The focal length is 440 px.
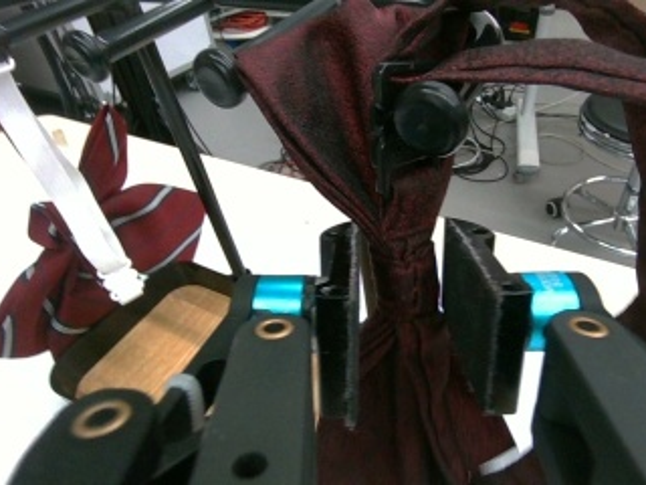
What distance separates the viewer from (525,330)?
0.237ft

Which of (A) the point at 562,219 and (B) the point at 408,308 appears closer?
(B) the point at 408,308

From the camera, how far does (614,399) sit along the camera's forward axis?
48mm

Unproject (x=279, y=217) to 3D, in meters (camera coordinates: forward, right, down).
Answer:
(0.366, -0.035, -0.021)

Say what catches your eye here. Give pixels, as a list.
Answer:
- dark red tie [398, 334]

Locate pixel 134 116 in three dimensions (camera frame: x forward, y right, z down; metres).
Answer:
(1.333, -0.552, -0.372)

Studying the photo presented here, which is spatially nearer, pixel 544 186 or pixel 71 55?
pixel 71 55

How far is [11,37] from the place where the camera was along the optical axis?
0.14m

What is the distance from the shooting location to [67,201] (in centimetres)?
19.8

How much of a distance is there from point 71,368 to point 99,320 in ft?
0.09

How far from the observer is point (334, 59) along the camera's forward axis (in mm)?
94

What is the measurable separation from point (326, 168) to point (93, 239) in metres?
0.15

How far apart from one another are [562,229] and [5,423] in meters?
1.30

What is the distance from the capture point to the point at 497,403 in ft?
0.25

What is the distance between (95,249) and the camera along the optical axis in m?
0.21

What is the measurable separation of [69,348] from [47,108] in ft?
6.60

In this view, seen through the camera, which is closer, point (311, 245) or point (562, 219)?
point (311, 245)

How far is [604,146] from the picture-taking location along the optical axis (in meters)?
0.85
